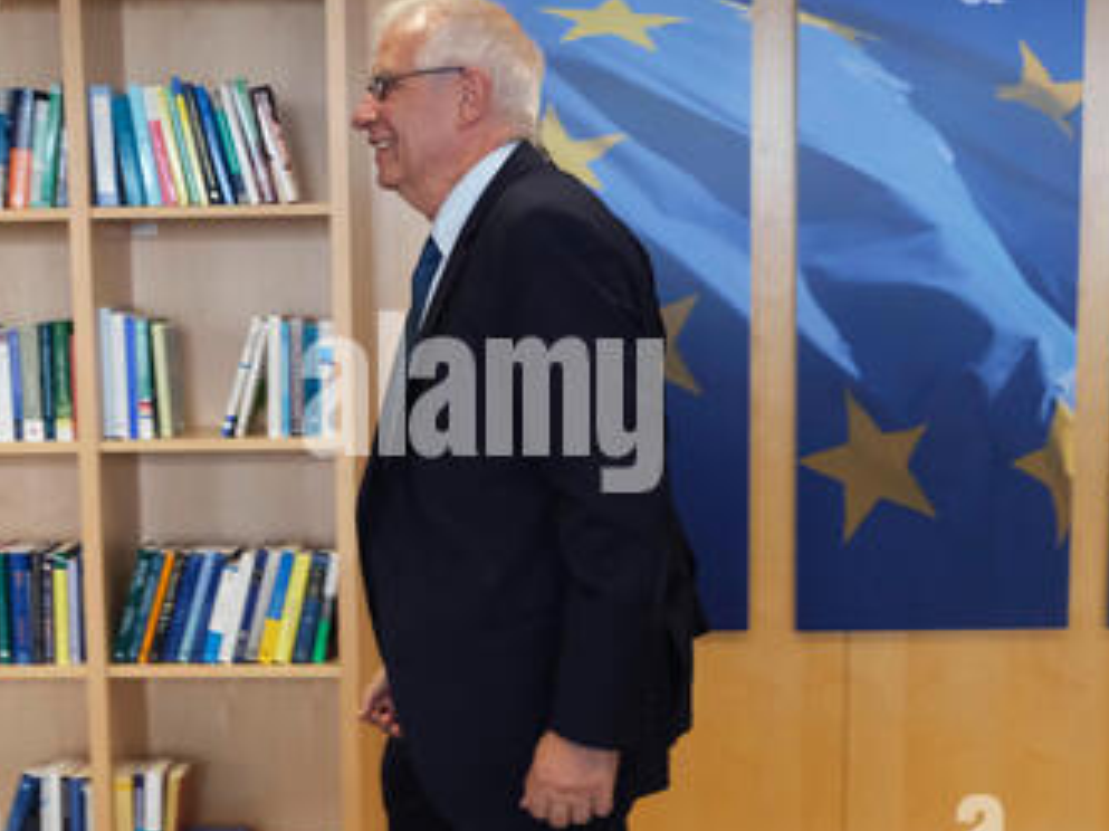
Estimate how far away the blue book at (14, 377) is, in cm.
273.3
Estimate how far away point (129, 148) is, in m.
2.672
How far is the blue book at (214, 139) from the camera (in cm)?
266.6
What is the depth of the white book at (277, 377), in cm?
271.3
